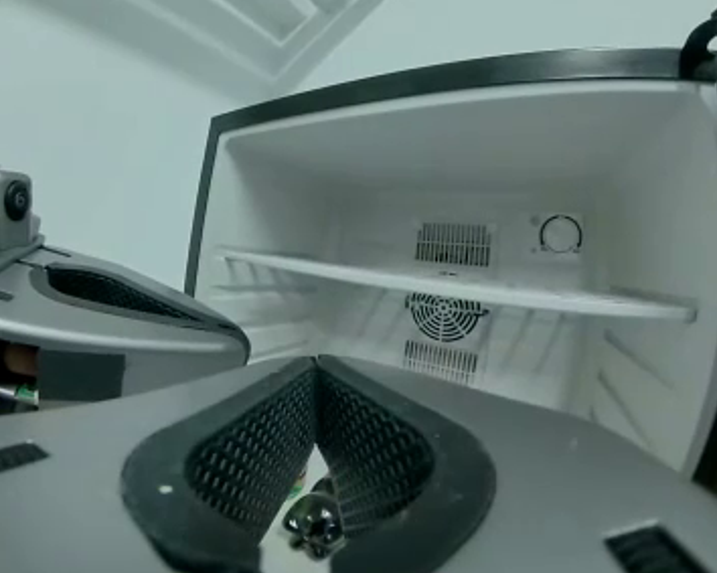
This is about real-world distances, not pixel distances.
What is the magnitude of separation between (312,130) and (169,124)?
676 mm

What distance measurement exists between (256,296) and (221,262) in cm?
6.4

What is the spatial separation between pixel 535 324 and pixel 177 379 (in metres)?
0.367

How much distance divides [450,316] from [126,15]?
94.9 cm

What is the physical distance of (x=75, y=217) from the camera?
19.37 inches

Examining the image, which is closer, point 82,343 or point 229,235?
point 82,343

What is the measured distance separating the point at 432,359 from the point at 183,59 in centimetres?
91.9

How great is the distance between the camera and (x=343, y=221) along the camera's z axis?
0.435m

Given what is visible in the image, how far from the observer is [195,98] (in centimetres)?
67.0

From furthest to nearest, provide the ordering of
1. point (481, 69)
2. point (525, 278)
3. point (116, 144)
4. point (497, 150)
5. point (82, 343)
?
point (116, 144) > point (525, 278) > point (497, 150) > point (481, 69) > point (82, 343)

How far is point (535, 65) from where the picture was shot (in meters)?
0.138

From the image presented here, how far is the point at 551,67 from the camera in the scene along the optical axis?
0.134 meters

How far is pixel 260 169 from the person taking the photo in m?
0.304

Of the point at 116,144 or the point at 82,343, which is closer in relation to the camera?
the point at 82,343

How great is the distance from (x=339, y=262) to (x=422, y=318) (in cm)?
14.2

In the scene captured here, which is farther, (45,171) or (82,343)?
(45,171)

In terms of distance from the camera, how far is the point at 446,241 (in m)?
0.383

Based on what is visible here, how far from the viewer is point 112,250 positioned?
585mm

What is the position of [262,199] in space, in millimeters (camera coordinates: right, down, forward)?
(-107, -95, 318)

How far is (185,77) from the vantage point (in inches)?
24.47

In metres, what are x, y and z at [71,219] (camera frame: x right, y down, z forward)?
(-0.617, -0.111, 0.485)

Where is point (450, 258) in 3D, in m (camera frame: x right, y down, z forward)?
(0.116, -0.033, 0.383)

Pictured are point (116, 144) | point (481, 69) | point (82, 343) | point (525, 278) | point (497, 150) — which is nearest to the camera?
point (82, 343)
